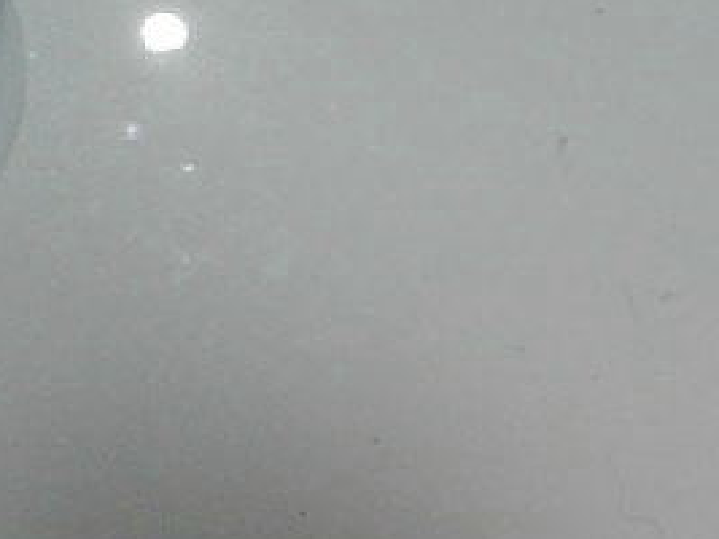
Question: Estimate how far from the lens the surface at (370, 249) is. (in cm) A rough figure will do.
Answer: 42 cm

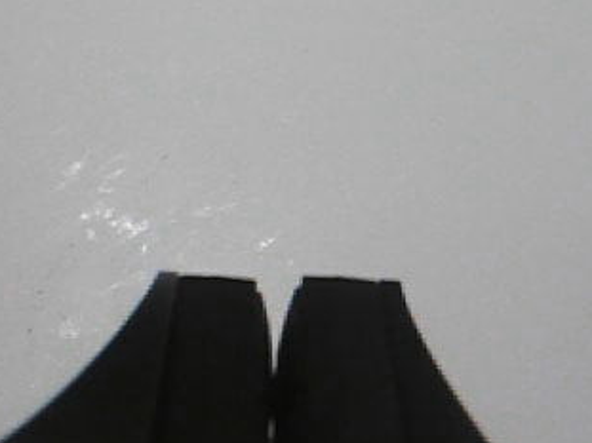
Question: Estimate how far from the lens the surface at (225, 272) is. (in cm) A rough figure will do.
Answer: 45 cm

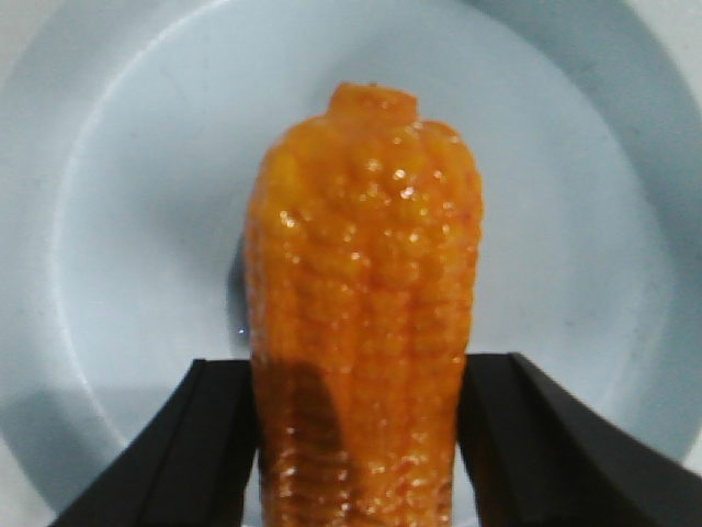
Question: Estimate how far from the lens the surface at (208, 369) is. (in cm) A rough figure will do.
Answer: 10 cm

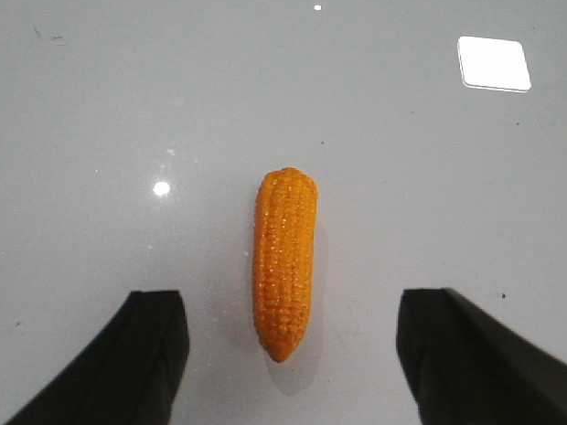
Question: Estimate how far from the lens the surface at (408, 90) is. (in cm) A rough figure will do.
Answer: 43 cm

